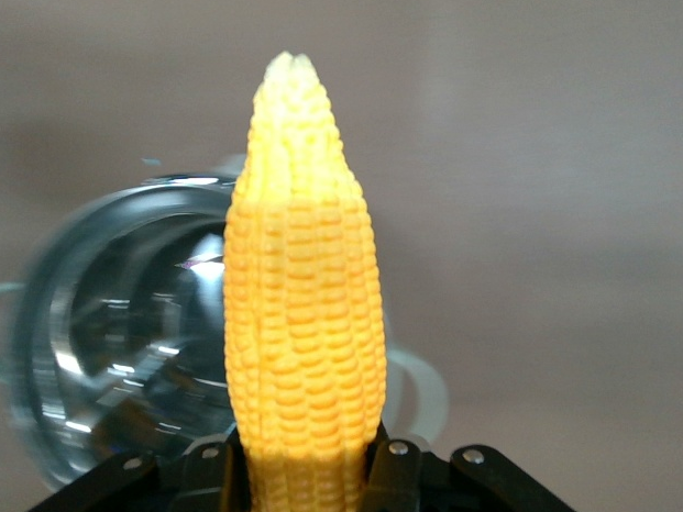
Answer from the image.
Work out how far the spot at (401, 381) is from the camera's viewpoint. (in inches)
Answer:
14.9 inches.
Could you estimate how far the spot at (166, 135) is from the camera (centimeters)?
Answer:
36.7 centimeters.
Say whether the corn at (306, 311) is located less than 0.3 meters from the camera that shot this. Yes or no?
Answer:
Yes.
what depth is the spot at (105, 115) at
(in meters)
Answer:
0.367 meters.
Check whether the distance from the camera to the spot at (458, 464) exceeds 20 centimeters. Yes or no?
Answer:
No.
